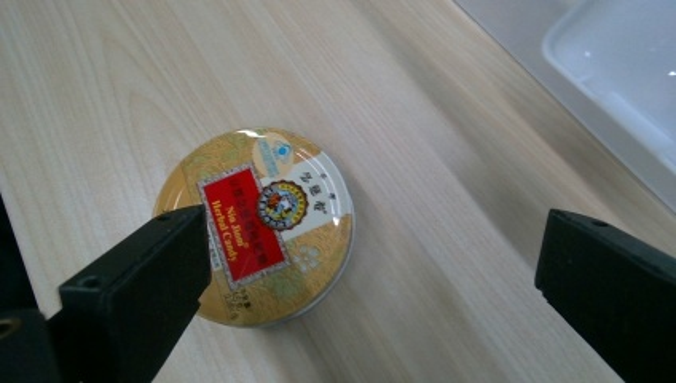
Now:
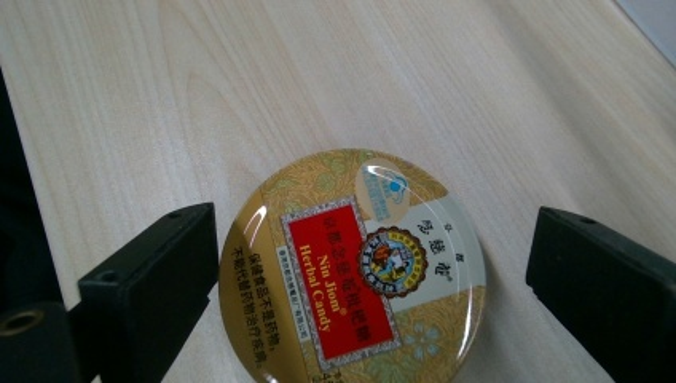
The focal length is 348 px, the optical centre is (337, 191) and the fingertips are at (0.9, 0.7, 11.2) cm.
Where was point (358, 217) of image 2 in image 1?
[256, 176]
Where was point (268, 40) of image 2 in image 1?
[194, 61]
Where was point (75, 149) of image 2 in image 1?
[37, 161]
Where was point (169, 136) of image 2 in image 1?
[116, 142]
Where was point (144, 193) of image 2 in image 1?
[96, 189]
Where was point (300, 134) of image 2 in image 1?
[221, 129]
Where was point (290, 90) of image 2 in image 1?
[213, 97]
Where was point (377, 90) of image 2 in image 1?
[282, 90]
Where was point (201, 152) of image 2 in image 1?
[143, 152]
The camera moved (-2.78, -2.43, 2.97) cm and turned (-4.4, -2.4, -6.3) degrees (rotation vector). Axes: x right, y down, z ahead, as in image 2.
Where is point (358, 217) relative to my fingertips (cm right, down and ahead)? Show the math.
Same point in image 1: (256, 176)
Lens distortion: small
With the camera's turn undone = (256, 176) rotated by (4.4, 2.4, 6.3) degrees = (274, 141)
Shift in x = 274 - 358 = -84 px
Pixels from centre = 274 - 337 = -63 px
Depth = (focal length · move right - pixels from centre · move ahead) / shift = (348 · (-2.78) - (-63) · 2.97) / (-84) = (-967.44 - (-187.11)) / (-84) = -780.33 / (-84) = 9.3 cm
Right of the camera = (x - centre x) · depth / focal length = (358 - 337) · 9.3 / 348 = 0.6 cm
Down from the camera = (y - centre y) · depth / focal length = (217 - 191) · 9.3 / 348 = 0.7 cm
From the fingertips = (right, down, depth) - fingertips = (0.6, 0.7, 9.3) - (0.9, 0.7, 11.2) = (-0.3, 0.0, -1.9) cm
If I closed now, would that point be between the fingertips? yes
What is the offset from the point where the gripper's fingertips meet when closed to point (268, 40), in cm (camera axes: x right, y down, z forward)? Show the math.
Same point in image 1: (194, 61)
Lens distortion: small
With the camera's turn undone = (194, 61) rotated by (4.4, 2.4, 6.3) degrees = (223, 17)
Shift in x = 223 - 268 = -45 px
Pixels from centre = 223 - 337 = -114 px
Depth = (focal length · move right - pixels from centre · move ahead) / shift = (348 · (-2.78) - (-114) · 2.97) / (-45) = (-967.44 - (-338.58)) / (-45) = -628.86 / (-45) = 14.0 cm
Right of the camera = (x - centre x) · depth / focal length = (268 - 337) · 14.0 / 348 = -2.8 cm
Down from the camera = (y - centre y) · depth / focal length = (40 - 191) · 14.0 / 348 = -6.1 cm
From the fingertips = (right, down, depth) - fingertips = (-2.8, -6.1, 14.0) - (0.9, 0.7, 11.2) = (-3.7, -6.8, 2.8) cm
If I closed now, would that point be between the fingertips? no
